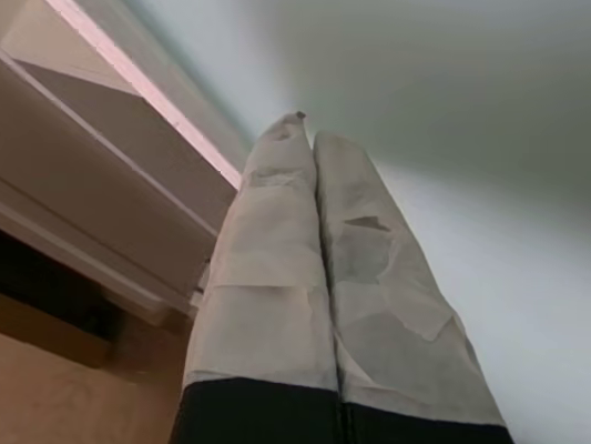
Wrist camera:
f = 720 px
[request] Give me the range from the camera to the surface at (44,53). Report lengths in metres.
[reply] The surface at (44,53) sits about 0.545 m away.
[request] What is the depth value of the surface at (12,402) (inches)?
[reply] It's roughly 42.8 in from the lens.
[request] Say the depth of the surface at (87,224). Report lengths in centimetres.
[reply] Roughly 78.2 cm.
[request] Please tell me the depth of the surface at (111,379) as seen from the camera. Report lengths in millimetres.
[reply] It's about 1043 mm away.
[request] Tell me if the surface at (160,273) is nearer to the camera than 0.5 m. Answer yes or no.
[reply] No
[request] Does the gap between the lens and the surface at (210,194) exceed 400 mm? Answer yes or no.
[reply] Yes
